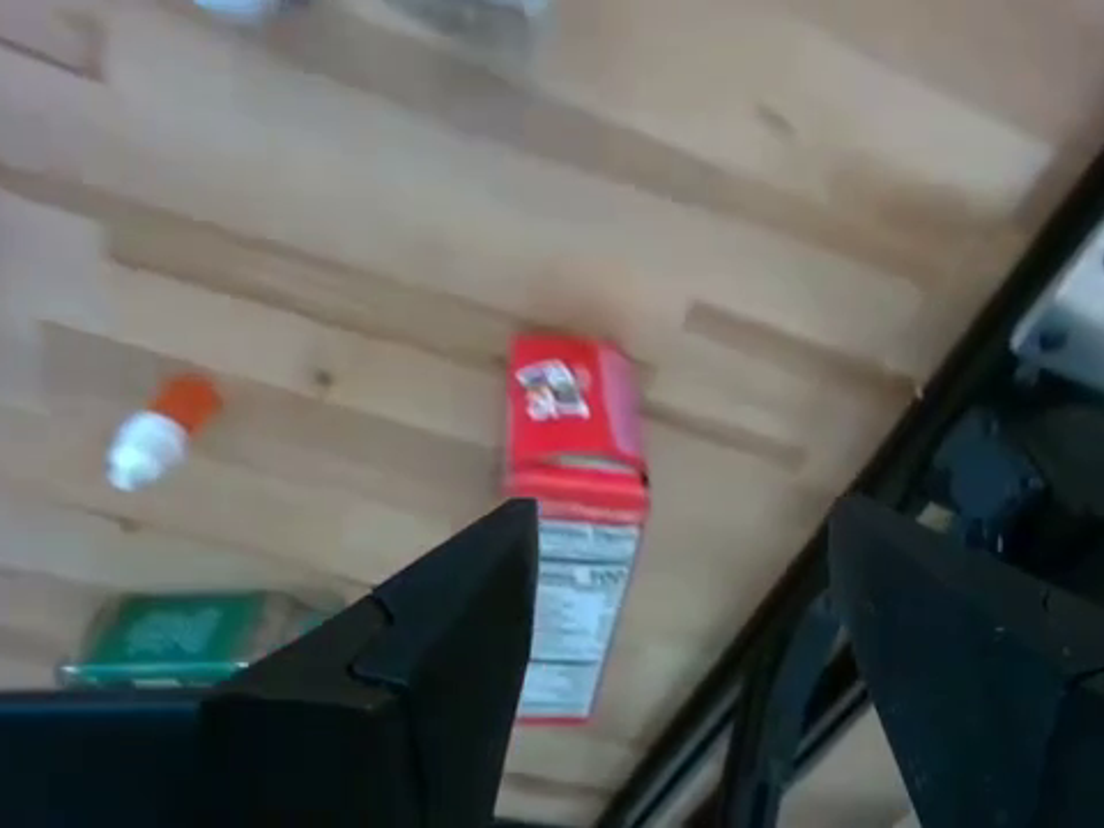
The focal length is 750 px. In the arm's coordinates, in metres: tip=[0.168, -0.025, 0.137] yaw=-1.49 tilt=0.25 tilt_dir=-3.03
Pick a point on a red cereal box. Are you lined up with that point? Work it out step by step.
Red cereal box: at (576, 456)
Spot straight below the gripper: (662, 193)
Offset right in the image ≈ -0.025 m
Offset up in the image ≈ -0.051 m
Image right, in the arm's axes = (cos(yaw), sin(yaw)) = (cos(-1.49), sin(-1.49)) = (0.081, -0.997)
Image up, in the arm's axes = (-sin(yaw), cos(yaw)) = (0.997, 0.081)
Move = offset right × image right + offset up × image up = -0.025 × (0.081, -0.997) + (-0.051) × (0.997, 0.081) = (-0.053, 0.021) m
Target = tip + move = (0.168, -0.025) + (-0.053, 0.021) = (0.115, -0.004) m
Distance to move = √((-0.053)² + 0.021²) = 0.057 m
Lined up (within 0.02 m)? 0.057 ≥ 0.02, so no
